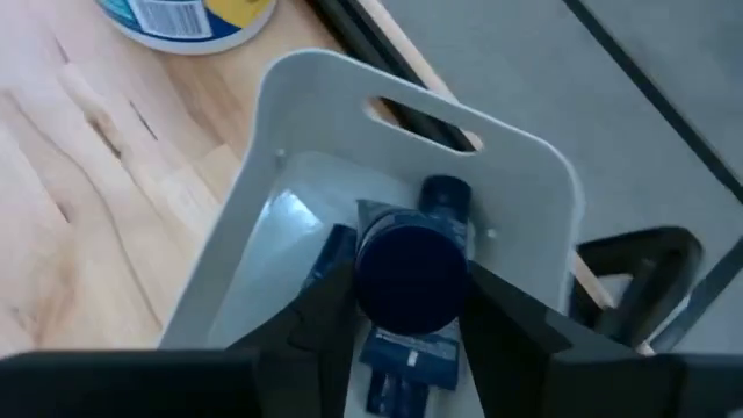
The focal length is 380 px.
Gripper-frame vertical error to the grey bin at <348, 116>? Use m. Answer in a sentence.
The gripper's vertical error to the grey bin at <348, 116>, expressed in its own frame, is 0.034 metres up.
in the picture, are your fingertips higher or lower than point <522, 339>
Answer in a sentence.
In the picture, the fingertips appear higher than point <522, 339>.
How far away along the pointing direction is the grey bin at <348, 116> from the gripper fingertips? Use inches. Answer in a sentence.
Along the tool axis, the grey bin at <348, 116> sits beyond the tool tip by 3.6 inches.
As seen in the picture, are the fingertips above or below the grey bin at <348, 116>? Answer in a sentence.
The fingertips appear below the grey bin at <348, 116> in the picture.
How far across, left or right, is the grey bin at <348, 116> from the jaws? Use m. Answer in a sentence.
The left/right gap between the gripper fingers and the grey bin at <348, 116> measures 0.022 metres left.
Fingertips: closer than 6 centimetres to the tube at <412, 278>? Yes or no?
yes
